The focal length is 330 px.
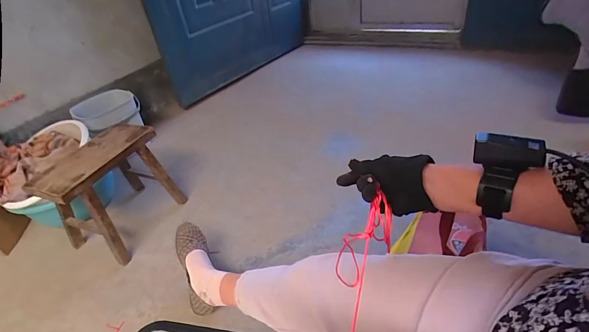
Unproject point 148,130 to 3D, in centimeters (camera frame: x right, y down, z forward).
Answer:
(-47.9, -11.5, 109.5)

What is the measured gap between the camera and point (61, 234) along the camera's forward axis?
1191 mm

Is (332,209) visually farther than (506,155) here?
Yes

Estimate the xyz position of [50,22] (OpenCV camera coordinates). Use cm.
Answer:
(-106.2, -62.0, 145.4)

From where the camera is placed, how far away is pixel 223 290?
2.588 feet

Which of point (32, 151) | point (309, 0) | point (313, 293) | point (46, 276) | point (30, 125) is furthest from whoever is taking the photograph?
point (309, 0)

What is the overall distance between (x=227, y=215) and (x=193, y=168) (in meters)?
0.391

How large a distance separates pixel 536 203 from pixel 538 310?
0.135 meters

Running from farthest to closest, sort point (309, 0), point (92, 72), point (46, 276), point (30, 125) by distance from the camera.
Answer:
point (309, 0) → point (92, 72) → point (30, 125) → point (46, 276)

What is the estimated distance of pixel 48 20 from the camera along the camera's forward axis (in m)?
1.449

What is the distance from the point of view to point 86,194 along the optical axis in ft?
3.031

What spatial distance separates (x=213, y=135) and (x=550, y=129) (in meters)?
1.413

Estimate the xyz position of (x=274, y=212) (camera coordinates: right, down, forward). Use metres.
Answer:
(-0.066, 0.154, 1.113)

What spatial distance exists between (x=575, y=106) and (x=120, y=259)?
1610 mm

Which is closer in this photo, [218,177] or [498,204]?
[498,204]

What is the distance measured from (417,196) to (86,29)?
171.5 cm

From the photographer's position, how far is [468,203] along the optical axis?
1.351ft

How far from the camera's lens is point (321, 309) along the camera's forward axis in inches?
20.21

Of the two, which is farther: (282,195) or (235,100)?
(235,100)

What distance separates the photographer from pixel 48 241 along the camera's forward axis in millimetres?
1175

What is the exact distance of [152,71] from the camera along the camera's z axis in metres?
1.615

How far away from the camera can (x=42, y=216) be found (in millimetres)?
1167

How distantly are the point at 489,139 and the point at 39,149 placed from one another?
1.401m
